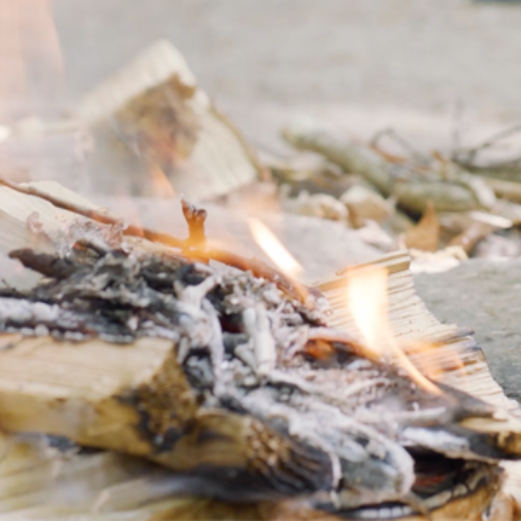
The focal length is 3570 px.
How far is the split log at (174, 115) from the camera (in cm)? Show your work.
Endpoints: (129, 61), (224, 195)
Actual size ≈ 8.3 cm
Size in the image = √((224 − 129)² + (195 − 61)²) = 164 px
Depth = focal length × actual size / size in the image = 3570 × 8.3 / 164 = 180.7 cm
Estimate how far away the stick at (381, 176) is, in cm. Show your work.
Endpoints: (282, 130), (478, 207)
Actual size ≈ 10.9 cm
Size in the image = √((478 − 282)² + (207 − 130)²) = 211 px
Depth = focal length × actual size / size in the image = 3570 × 10.9 / 211 = 184.4 cm
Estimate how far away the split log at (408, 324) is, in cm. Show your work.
Endpoints: (324, 296), (517, 404)
Actual size ≈ 9.1 cm
Size in the image = √((517 − 324)² + (404 − 296)²) = 221 px
Depth = focal length × actual size / size in the image = 3570 × 9.1 / 221 = 147.0 cm
